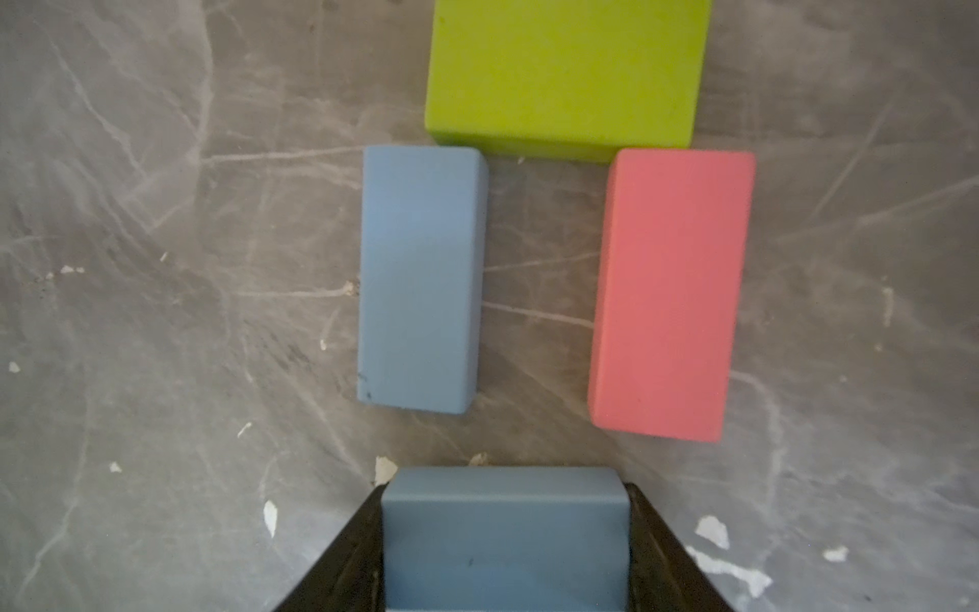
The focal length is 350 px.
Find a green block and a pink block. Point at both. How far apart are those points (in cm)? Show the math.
Green block: at (569, 79), depth ~ 6.7 cm
Pink block: at (678, 202), depth ~ 6.6 cm
Offset across the image ~ 3.0 cm
Depth offset = 6.7 - 6.6 = 0.1 cm
Distance = sqrt(offset across the image**2 + depth offset**2) = sqrt(3.0**2 + 0.1**2) = 3.0 cm
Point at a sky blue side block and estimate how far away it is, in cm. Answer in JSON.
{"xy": [423, 228], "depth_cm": 7.2}
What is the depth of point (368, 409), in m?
0.091
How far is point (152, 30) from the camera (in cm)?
8.7
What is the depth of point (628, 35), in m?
0.065
